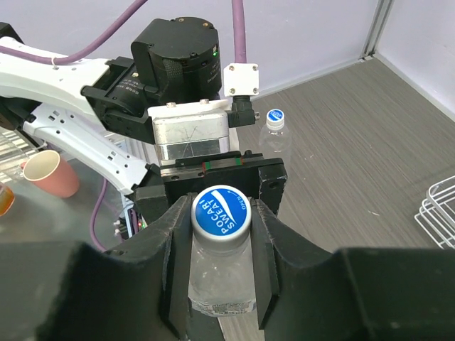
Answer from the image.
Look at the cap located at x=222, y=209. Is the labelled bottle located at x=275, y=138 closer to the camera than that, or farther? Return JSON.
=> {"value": "farther"}
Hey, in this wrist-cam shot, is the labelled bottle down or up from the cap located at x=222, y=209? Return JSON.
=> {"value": "up"}
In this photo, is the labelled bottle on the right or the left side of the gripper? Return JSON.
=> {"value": "right"}
